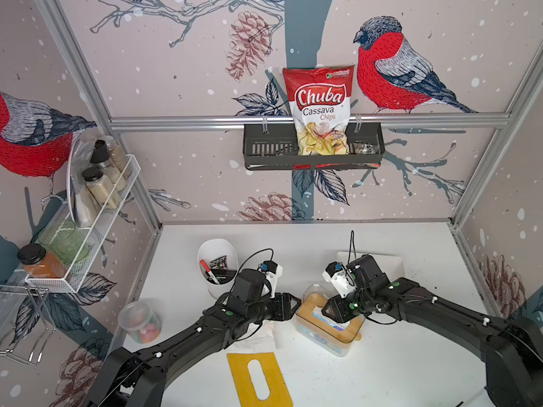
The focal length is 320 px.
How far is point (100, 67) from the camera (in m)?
0.84
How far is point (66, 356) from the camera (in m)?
0.81
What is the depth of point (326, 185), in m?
1.18
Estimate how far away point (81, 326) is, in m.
0.85
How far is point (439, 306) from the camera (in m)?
0.57
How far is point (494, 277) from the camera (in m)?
1.07
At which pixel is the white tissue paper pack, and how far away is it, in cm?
(261, 339), 85.4 cm
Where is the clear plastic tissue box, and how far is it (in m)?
(312, 334), 0.901 m
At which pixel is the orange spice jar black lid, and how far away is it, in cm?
(38, 262), 60.5 cm
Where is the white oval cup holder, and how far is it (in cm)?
(218, 260), 98.7 cm
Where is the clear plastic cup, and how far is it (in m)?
(142, 323), 0.869 m
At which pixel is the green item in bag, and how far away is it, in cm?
(66, 240), 70.8 cm
